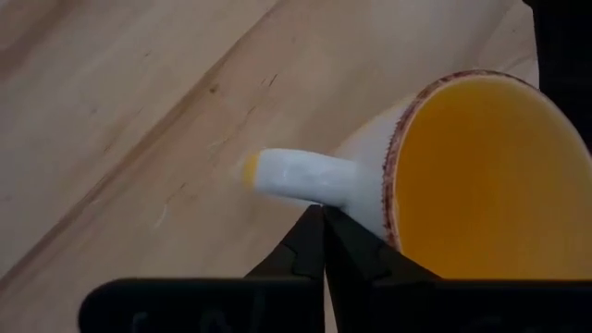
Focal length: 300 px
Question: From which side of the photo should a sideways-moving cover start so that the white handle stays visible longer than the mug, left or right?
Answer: right

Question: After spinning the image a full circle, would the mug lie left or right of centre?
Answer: right

